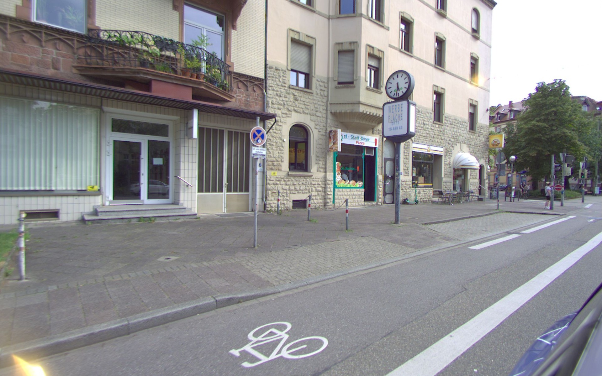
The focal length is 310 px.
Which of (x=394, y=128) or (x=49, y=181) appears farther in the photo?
(x=394, y=128)

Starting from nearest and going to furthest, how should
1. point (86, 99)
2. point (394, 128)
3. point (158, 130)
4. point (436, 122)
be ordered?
1. point (86, 99)
2. point (394, 128)
3. point (158, 130)
4. point (436, 122)

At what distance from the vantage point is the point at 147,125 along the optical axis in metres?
11.5

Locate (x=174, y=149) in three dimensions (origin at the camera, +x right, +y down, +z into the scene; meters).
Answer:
(-4.28, -1.18, 10.88)

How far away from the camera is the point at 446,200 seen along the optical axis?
20.2 m

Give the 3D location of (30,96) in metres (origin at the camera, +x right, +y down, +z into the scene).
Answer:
(-6.87, -2.18, 8.04)

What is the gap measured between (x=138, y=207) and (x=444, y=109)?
19.4 meters

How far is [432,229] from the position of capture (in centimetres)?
1012

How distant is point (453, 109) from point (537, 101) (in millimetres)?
23178

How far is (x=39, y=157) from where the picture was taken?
8248mm

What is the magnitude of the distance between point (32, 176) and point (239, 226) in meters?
5.53

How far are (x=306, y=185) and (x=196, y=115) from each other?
5473 millimetres

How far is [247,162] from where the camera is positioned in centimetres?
1219

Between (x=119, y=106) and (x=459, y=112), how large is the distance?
831 inches

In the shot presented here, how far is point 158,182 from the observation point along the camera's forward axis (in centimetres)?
1333

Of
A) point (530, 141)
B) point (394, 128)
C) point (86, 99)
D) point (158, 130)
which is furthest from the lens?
point (530, 141)

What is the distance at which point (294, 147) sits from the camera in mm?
17586

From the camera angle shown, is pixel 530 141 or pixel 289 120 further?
pixel 530 141

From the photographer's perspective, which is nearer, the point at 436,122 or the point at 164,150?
the point at 164,150

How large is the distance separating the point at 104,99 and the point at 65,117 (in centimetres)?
110

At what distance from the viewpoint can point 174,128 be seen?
10857mm

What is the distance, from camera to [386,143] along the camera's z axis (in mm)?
17336

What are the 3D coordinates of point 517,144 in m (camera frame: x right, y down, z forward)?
(27.70, -4.81, 39.10)
